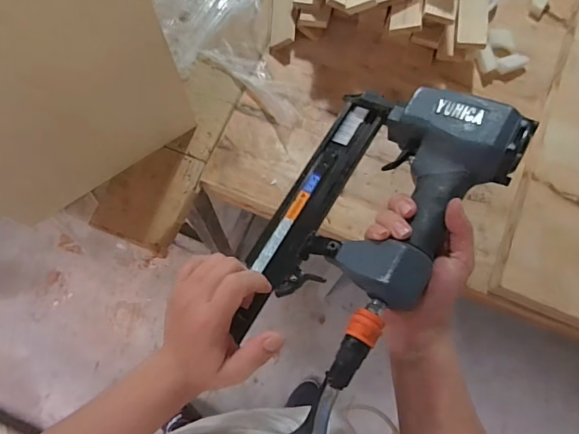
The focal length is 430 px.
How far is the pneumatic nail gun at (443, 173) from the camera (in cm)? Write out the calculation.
Edges: (248, 267), (535, 122)
True size ≈ 27.4 cm
Size in pixels = √((535 − 248)² + (267 − 122)²) = 322 px
Distance = focal length × true size / size in pixels = 430 × 27.4 / 322 = 36.6 cm
